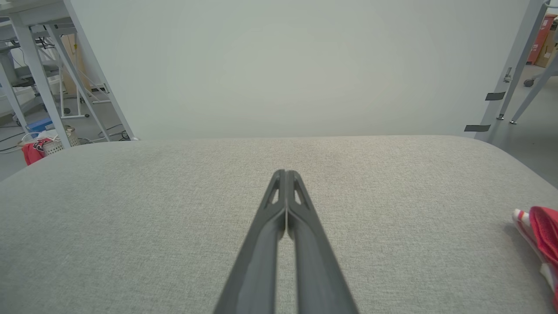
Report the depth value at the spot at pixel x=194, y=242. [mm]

Around 247 mm.

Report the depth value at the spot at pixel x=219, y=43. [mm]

Around 584 mm.

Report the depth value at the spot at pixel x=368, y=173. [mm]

Around 328 mm.

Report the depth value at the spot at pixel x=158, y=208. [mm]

Around 298 mm.

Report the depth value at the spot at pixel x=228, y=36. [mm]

Around 571 mm.

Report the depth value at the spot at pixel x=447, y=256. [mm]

Around 211 mm.

